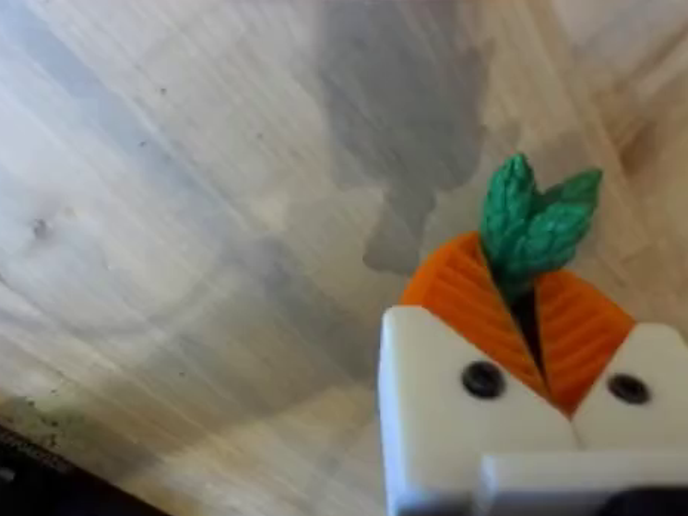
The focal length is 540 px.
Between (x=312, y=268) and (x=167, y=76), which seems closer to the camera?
(x=167, y=76)

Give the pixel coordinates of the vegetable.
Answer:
(534, 219)

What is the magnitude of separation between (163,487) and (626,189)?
0.871 ft

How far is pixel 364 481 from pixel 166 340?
0.134 meters

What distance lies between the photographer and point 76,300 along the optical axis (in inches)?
8.87

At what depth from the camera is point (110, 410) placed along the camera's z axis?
0.813ft

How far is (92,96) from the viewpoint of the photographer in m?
0.196

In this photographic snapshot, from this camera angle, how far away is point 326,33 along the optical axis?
199 millimetres

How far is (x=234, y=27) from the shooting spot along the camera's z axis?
0.193m

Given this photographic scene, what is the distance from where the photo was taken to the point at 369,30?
20.0 centimetres

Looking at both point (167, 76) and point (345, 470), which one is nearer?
point (167, 76)

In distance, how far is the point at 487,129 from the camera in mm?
223

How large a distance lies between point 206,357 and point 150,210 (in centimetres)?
7.2

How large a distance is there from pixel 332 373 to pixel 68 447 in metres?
0.125

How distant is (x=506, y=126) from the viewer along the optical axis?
0.224 metres

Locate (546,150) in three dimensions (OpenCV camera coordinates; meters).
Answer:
(0.088, -0.047, 0.231)

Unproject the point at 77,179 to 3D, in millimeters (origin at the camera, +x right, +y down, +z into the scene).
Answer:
(-100, -29, 207)
